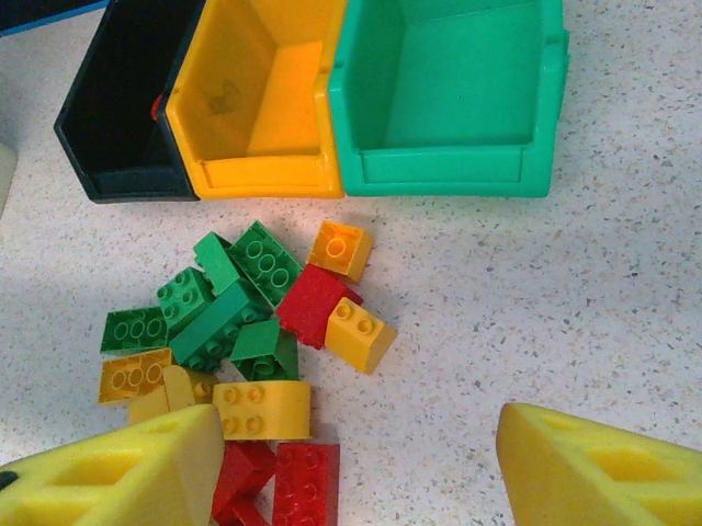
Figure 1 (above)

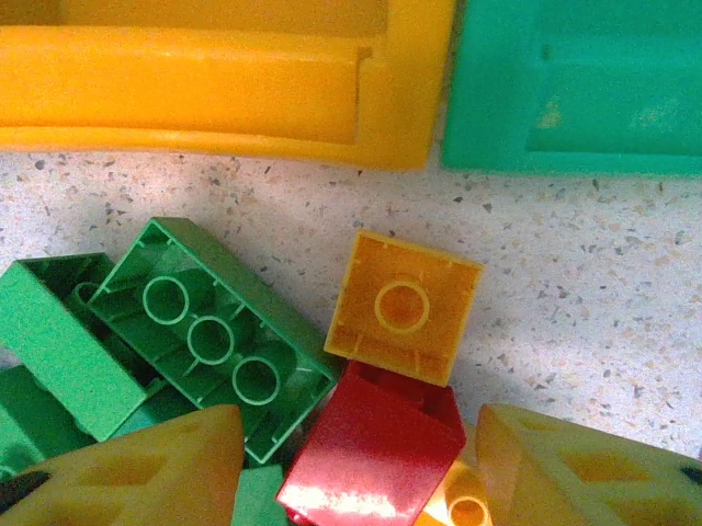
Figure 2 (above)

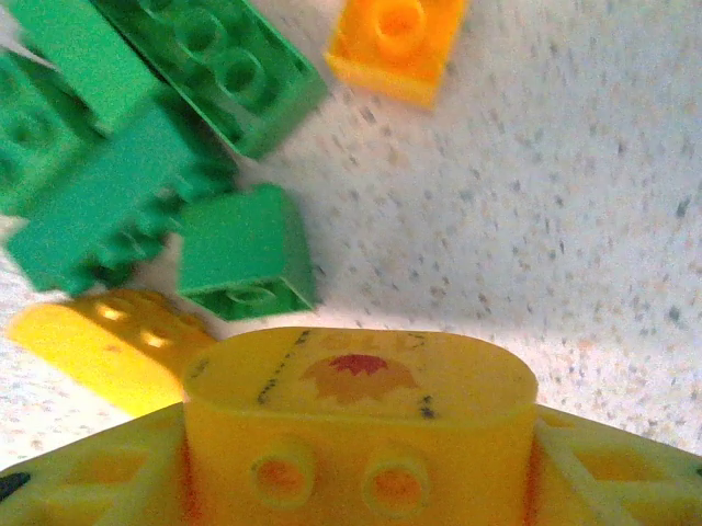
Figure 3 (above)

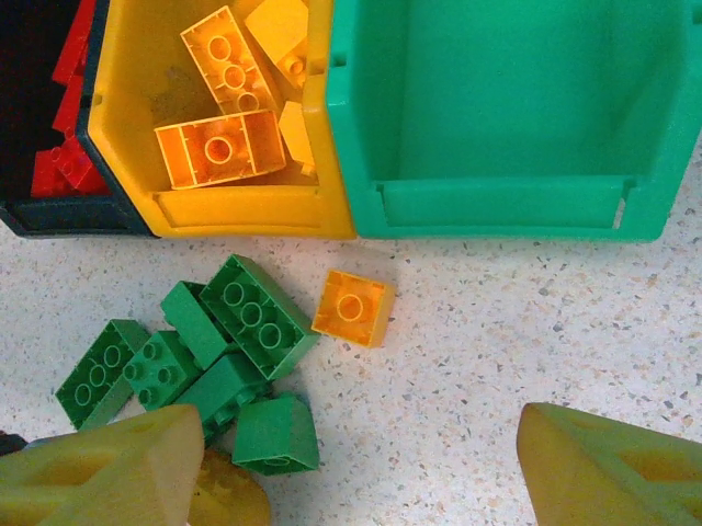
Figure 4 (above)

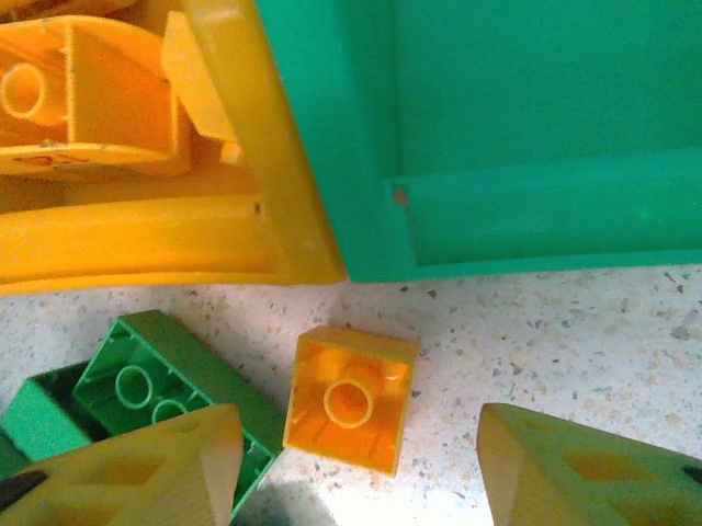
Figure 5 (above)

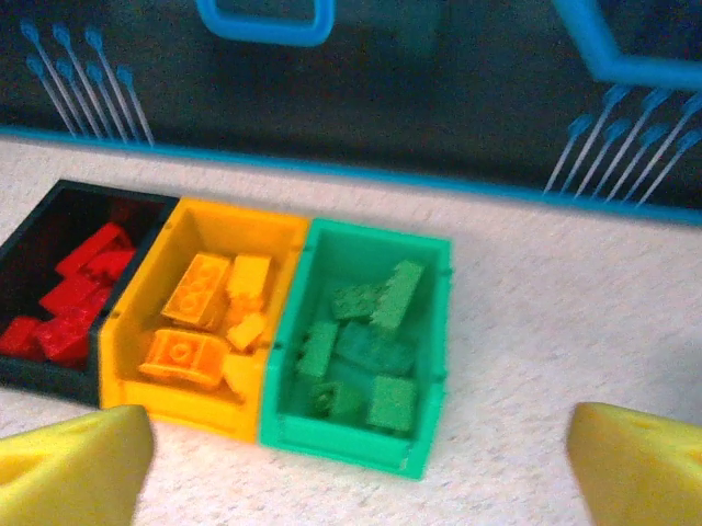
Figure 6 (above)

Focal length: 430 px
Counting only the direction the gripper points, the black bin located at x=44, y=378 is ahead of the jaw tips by 18.4 centimetres.
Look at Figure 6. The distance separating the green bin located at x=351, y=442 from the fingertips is 22.6 centimetres.
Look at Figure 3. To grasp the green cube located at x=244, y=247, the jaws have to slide left.
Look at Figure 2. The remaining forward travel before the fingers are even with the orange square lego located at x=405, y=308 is 2.4 centimetres.
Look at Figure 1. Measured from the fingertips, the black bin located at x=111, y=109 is 39.2 centimetres away.
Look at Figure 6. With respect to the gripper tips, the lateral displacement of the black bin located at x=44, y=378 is 23.7 centimetres to the left.
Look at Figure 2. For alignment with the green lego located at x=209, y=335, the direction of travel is left.
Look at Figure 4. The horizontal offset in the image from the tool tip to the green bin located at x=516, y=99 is 7.8 centimetres to the right.
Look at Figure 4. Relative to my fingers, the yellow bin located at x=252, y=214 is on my left.
